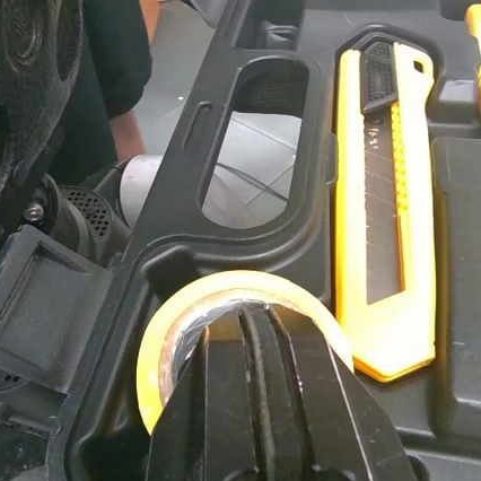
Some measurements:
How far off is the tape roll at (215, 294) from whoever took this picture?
0.100 m
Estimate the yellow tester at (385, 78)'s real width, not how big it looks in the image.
0.026 m
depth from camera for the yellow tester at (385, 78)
0.160 m
